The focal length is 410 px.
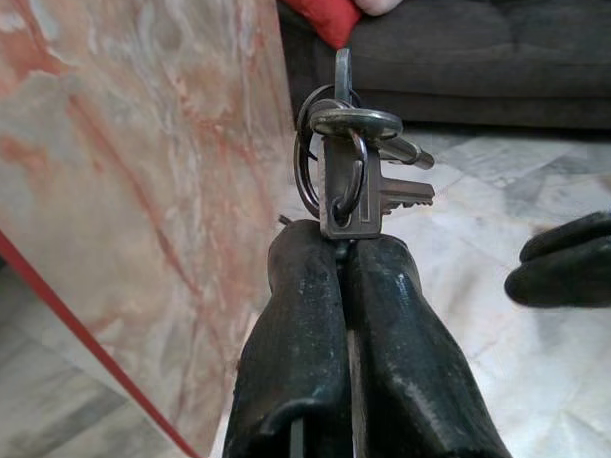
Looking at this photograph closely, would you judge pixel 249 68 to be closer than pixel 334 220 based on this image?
No

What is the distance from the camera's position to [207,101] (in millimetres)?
576

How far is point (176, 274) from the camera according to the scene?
50.3 centimetres

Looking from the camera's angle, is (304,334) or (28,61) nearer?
(304,334)

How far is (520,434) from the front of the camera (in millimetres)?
800

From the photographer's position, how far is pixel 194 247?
21.52 inches

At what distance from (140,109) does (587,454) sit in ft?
3.127

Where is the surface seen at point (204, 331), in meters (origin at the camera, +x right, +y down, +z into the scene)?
(-0.144, 0.146, 0.583)

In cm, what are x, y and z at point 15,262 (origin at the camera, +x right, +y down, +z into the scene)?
(-20.6, 2.4, 29.2)

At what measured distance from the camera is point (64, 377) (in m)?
0.947

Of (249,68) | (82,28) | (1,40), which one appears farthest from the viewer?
(249,68)

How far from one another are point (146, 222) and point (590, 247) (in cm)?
39.5

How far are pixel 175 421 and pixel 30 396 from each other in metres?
0.627

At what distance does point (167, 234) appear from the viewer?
47.9 cm

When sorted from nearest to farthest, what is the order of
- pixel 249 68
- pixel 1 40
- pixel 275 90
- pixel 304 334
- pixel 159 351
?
1. pixel 304 334
2. pixel 1 40
3. pixel 159 351
4. pixel 249 68
5. pixel 275 90

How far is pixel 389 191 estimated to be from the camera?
9.7cm

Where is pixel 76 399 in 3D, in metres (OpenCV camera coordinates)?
(-0.508, 0.379, 0.908)

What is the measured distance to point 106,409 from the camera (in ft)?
2.917

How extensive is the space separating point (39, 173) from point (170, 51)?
0.796 ft

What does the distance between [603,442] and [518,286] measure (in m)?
0.861

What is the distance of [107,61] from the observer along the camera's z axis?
0.370 meters

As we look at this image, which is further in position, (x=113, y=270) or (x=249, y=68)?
(x=249, y=68)

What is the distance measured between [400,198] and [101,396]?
1012mm
